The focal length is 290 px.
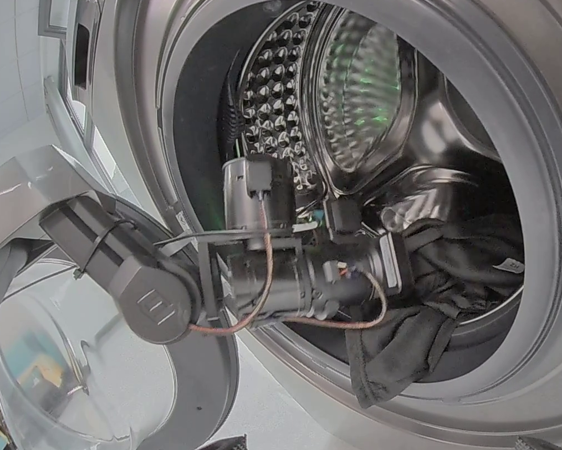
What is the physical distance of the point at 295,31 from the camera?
0.42 metres

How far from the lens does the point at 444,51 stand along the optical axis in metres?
0.08

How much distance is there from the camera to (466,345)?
0.19 m

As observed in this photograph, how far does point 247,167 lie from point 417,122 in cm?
26.4

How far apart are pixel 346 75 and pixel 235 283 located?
14.66 inches

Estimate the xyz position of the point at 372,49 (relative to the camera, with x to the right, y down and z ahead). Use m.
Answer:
(0.110, -0.252, 0.375)

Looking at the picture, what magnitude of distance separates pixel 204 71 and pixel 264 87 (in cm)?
27.3

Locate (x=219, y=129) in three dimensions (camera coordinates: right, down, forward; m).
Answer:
(-0.059, -0.089, 0.280)

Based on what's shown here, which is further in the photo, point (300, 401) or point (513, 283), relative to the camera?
point (300, 401)

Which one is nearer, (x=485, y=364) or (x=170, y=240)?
(x=485, y=364)

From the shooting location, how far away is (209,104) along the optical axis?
0.24 meters

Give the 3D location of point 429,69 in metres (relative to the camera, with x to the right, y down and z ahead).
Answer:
(0.167, -0.204, 0.315)

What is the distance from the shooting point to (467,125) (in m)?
0.31

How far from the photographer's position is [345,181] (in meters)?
0.55

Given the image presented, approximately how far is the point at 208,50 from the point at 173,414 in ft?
1.40

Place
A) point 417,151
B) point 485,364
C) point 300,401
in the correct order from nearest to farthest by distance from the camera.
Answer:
point 485,364 < point 417,151 < point 300,401

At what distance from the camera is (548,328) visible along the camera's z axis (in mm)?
84

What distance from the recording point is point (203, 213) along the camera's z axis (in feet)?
1.00

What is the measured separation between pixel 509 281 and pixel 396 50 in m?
0.32

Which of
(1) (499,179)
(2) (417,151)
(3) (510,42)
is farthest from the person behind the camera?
(2) (417,151)

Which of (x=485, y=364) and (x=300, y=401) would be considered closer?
(x=485, y=364)

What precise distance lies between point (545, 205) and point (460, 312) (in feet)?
0.65

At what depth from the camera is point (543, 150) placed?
0.07 m
